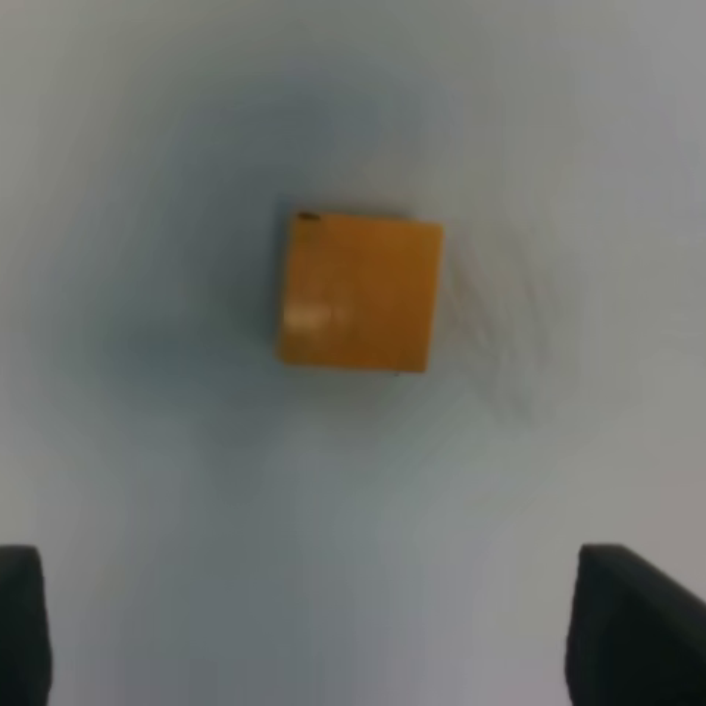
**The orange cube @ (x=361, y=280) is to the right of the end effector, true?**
Yes.

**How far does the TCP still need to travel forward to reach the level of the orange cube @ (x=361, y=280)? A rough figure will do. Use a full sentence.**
The approach-axis offset between the TCP and the orange cube @ (x=361, y=280) is 5 inches.

